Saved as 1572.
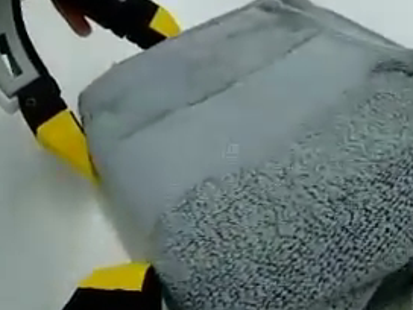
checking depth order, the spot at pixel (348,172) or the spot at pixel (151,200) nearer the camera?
spot at pixel (348,172)
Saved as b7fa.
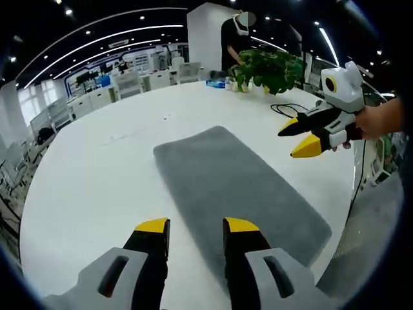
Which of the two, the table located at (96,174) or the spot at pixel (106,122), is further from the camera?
spot at pixel (106,122)
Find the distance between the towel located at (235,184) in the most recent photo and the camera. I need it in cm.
24.5
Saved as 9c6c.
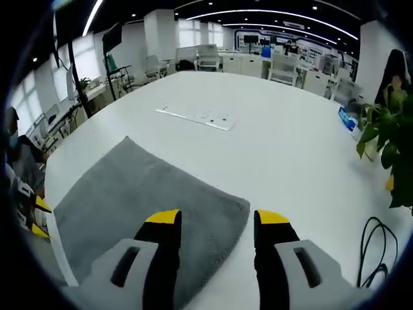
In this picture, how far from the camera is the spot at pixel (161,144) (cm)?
32.2
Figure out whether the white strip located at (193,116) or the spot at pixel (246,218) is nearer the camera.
spot at pixel (246,218)
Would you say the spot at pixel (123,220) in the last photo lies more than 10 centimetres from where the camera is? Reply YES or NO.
YES.
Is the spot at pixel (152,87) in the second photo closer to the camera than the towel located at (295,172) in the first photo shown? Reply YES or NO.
NO.
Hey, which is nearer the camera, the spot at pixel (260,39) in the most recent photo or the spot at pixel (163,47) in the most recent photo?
spot at pixel (163,47) in the most recent photo
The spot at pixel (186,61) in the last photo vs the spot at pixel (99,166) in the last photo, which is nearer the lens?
spot at pixel (99,166) in the last photo
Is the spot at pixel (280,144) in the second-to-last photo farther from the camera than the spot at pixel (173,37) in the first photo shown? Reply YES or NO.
YES.
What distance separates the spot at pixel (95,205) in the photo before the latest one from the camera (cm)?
20.2
